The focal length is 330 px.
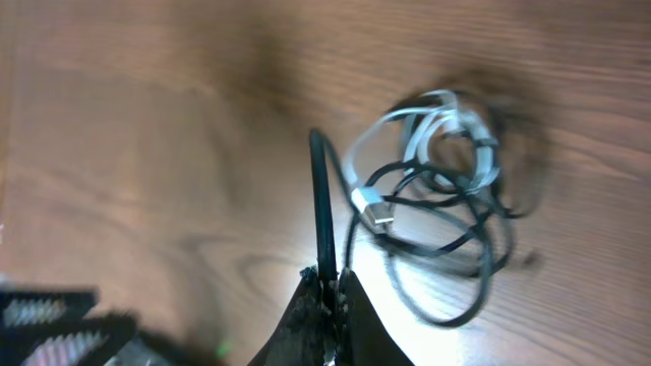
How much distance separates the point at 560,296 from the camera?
307mm

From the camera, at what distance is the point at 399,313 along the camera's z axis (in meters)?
0.367

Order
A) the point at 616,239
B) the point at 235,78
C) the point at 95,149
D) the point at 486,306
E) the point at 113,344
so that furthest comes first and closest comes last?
the point at 95,149
the point at 235,78
the point at 486,306
the point at 616,239
the point at 113,344

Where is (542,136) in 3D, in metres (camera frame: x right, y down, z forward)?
(0.206, -0.042, 0.306)

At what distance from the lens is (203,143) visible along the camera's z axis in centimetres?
45.8

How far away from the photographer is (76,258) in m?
0.585

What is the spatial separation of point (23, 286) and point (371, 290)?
2.344 feet

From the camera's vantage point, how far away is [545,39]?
11.84 inches

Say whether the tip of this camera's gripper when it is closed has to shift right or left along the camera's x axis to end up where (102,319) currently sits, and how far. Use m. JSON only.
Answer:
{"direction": "left", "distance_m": 0.144}

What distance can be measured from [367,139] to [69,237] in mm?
571

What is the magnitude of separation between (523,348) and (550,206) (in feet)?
0.467

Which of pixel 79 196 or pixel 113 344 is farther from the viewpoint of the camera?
pixel 79 196

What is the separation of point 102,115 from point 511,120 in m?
0.588

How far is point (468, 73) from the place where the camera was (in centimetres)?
32.7

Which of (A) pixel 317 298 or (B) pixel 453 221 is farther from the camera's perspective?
(B) pixel 453 221

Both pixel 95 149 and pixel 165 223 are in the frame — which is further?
pixel 95 149

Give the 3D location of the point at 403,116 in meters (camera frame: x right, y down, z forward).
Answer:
(0.086, -0.070, 0.353)

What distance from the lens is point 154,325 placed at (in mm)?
519

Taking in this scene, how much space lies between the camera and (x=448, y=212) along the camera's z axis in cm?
34.1

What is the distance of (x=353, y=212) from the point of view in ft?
1.247

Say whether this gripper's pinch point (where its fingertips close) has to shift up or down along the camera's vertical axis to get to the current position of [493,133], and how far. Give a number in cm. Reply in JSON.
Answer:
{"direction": "up", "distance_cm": 8.2}

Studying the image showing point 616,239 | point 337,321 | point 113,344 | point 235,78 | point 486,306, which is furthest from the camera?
point 235,78

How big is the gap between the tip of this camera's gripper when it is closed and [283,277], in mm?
342

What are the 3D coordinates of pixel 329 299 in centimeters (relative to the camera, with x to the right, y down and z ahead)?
(0.2, 2.8, 7.7)

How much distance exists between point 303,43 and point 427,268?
0.295 metres

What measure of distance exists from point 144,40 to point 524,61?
502mm

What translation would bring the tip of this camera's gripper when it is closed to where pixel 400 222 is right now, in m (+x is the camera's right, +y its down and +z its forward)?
(0.085, 0.009, 0.266)
